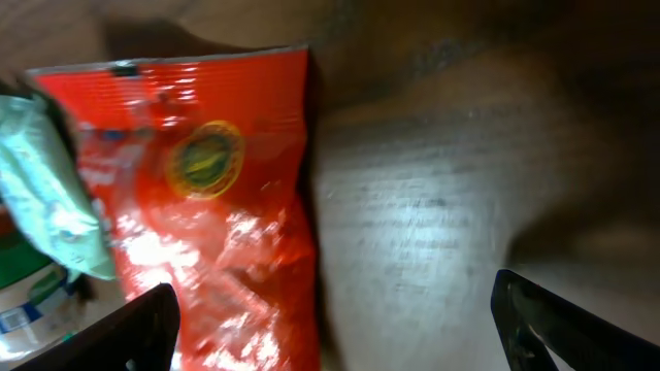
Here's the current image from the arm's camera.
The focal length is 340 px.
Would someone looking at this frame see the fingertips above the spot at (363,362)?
Yep.
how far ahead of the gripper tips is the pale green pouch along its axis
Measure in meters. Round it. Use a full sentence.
Only counting the approach direction, the pale green pouch is forward of the fingertip plane by 0.11 metres.
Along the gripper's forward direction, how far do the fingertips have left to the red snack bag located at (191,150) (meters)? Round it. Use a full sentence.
Along the tool axis, the red snack bag sits beyond the tool tip by 0.04 metres.
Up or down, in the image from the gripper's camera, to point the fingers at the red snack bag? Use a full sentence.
Seen from the hand camera, aiming at the red snack bag calls for a shift up.
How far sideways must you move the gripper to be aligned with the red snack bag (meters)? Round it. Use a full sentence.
I need to move sideways to line up with the red snack bag, and the move is 0.05 metres to the left.
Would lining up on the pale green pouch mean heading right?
nope
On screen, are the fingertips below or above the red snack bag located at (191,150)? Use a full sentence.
In the camera image, the fingertips are below the red snack bag located at (191,150).
